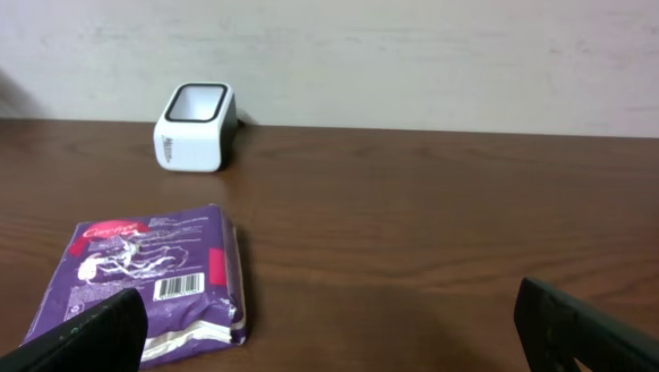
Estimate how far from the lens pixel (353,7) is. In cm, please. No need to be exact. -> Looks like 51 centimetres.
Does pixel (554,140) or pixel (458,242) sit farther from the camera? -> That's pixel (554,140).
Tell me the distance from the camera to pixel (62,180). In cm, please. No need to be exact. -> I'd say 46 centimetres.
